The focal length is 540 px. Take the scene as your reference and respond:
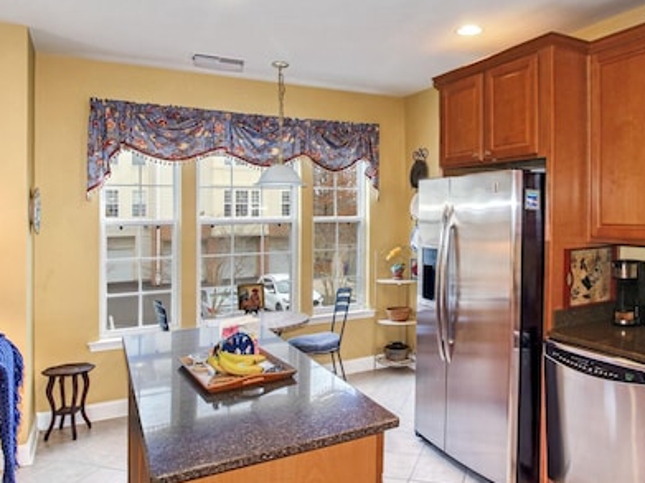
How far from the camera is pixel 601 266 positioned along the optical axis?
117 inches

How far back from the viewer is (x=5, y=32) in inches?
134

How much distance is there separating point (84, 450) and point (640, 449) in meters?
3.30

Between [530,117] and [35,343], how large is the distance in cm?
365

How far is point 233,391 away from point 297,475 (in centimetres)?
50

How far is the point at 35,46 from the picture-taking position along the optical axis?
12.6 ft

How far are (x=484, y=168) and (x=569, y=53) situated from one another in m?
0.88

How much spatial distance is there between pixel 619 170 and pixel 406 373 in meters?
3.01

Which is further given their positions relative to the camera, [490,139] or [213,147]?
[213,147]

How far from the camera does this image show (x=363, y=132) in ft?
16.2

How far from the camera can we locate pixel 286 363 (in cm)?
232

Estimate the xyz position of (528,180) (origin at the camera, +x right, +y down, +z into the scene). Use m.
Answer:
(1.09, -0.32, 2.72)

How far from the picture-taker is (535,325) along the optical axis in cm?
282

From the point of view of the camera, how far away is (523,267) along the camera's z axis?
8.99ft

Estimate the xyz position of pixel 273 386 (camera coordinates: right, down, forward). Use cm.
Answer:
(-17, 53, 205)

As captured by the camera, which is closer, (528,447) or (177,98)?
(528,447)

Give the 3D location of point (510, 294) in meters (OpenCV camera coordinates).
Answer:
(1.00, 0.28, 2.76)

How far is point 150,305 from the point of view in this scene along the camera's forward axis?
4.47m

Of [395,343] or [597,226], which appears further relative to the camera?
[395,343]

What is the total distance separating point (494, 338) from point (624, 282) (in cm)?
80

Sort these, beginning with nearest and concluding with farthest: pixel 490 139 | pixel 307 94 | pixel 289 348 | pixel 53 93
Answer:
pixel 289 348 < pixel 490 139 < pixel 53 93 < pixel 307 94

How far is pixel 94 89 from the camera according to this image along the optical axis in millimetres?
4122

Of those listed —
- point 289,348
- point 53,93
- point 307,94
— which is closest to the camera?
point 289,348
